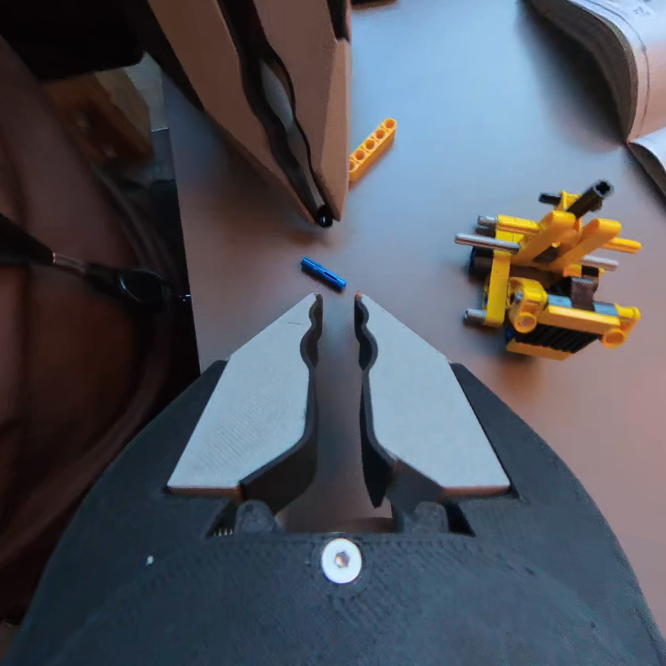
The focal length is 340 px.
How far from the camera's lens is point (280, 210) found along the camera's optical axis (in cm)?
17.4

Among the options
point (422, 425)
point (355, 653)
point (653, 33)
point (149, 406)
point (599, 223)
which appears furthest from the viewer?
point (149, 406)

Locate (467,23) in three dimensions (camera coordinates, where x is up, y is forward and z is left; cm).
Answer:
(18.1, 19.3, -7.9)

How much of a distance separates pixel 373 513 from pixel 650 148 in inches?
8.72

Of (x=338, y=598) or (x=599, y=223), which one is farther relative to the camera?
(x=599, y=223)

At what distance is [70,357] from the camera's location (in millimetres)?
198

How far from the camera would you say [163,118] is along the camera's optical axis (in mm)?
1073

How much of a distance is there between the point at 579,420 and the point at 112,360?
0.262 meters

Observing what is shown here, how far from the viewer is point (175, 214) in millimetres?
351

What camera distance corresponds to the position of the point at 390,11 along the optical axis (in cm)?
19.8

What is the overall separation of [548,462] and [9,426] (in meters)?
0.230

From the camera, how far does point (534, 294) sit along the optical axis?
119mm

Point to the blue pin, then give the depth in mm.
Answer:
[323, 273], 160 mm

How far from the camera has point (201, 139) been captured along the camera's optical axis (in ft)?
0.604

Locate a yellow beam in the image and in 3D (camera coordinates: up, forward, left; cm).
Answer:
(373, 147), at (9.4, 17.0, -2.1)

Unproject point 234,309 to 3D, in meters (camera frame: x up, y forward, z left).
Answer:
(0.011, 0.164, 0.047)

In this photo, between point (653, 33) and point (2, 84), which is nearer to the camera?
point (653, 33)

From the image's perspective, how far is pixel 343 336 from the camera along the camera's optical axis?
159 mm

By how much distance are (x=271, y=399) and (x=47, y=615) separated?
0.049 m
